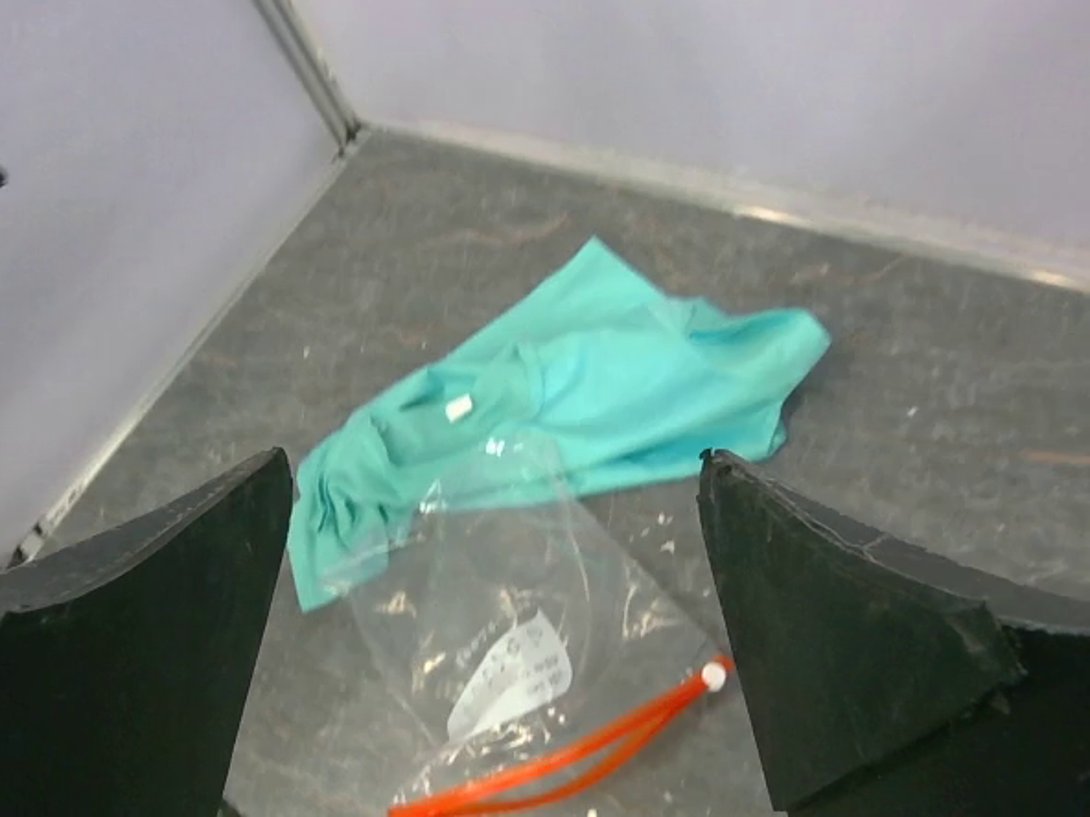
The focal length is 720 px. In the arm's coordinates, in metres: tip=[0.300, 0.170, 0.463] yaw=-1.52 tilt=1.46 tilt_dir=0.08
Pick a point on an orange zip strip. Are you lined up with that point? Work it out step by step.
Orange zip strip: pixel (645, 720)
Spot straight below the gripper: (675, 724)
Offset right in the picture ≈ -0.019 m
Offset up in the picture ≈ 0.001 m
Picture right, in the arm's axes = (cos(yaw), sin(yaw)) = (cos(-1.52), sin(-1.52)) = (0.051, -0.999)
Picture up, in the arm's axes = (-sin(yaw), cos(yaw)) = (0.999, 0.051)
Move = offset right × picture right + offset up × picture up = -0.019 × (0.051, -0.999) + 0.001 × (0.999, 0.051) = (0.000, 0.019) m
Target = tip + move = (0.300, 0.170) + (0.000, 0.019) = (0.300, 0.189) m
Length of the move = √(0.000² + 0.019²) = 0.019 m
Lined up (within 0.02 m)? 0.019 < 0.02, so yes
